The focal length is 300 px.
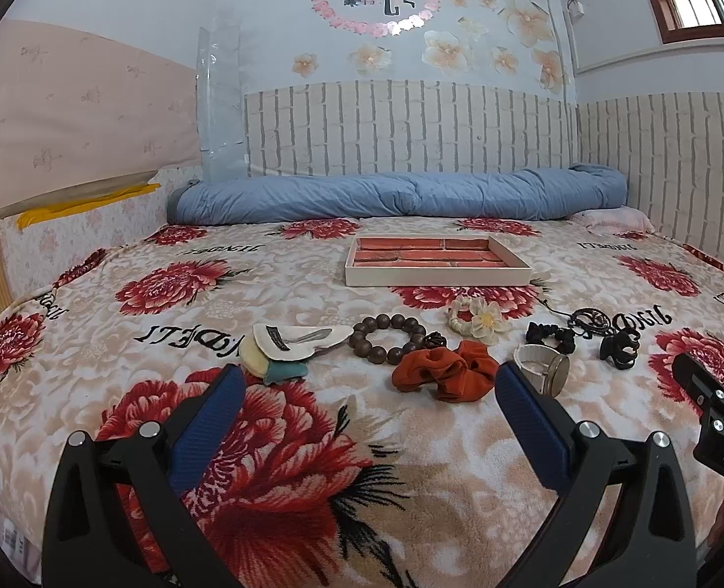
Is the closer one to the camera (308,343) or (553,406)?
(553,406)

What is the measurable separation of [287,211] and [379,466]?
98.3cm

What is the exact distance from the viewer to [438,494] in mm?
164

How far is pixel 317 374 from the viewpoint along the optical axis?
0.302 metres

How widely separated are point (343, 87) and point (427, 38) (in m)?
0.520

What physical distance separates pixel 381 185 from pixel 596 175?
38.44 inches

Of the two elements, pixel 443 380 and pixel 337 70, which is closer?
pixel 443 380

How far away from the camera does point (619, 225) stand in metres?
0.853

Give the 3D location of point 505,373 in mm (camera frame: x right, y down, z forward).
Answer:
(54, 31, 103)

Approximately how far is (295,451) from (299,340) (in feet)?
0.437

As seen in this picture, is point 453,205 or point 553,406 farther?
point 453,205

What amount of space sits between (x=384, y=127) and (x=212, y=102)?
3.009 ft

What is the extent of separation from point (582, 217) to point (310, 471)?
124.6cm

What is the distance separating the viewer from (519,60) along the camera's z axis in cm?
108.6

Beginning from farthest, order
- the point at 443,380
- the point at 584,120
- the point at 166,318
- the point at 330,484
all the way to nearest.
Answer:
the point at 584,120 → the point at 166,318 → the point at 443,380 → the point at 330,484

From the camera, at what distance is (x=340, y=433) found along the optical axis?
0.228 m

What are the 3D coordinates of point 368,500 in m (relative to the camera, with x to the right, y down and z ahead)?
(0.003, 0.136, 0.165)

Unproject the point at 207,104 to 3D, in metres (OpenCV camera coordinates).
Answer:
(-0.809, -0.967, 1.188)

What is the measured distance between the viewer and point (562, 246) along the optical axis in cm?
69.6

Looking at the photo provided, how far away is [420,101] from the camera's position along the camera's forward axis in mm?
1238

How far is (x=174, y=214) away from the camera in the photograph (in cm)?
104.7

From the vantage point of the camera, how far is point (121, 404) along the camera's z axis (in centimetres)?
21.9

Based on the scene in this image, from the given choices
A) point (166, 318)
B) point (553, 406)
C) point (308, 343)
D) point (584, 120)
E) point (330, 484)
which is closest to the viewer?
point (553, 406)
